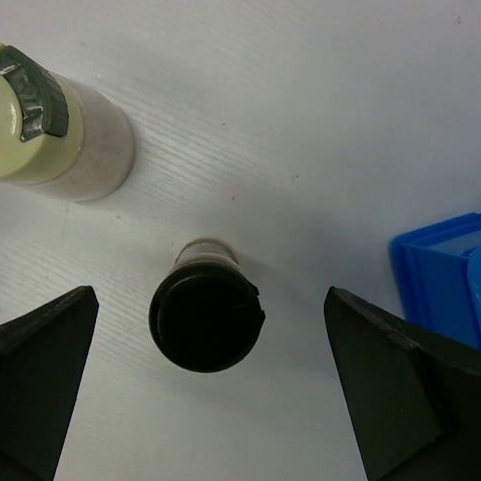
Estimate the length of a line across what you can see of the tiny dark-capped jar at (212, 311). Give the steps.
Actual span ≈ 3.9 cm
Endpoints: (163, 280), (256, 339)
Apparent span = √((256 − 163)² + (339 − 280)²) = 110 px
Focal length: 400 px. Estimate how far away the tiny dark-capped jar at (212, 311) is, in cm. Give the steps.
Depth = focal length × actual span ÷ apparent span = 400 × 3.9 ÷ 110 = 14.2 cm
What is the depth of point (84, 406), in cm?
25.1
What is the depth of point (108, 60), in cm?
23.0
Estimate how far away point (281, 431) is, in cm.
25.3
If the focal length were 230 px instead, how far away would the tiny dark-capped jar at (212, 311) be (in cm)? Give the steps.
Depth = focal length × actual span ÷ apparent span = 230 × 3.9 ÷ 110 = 8.2 cm
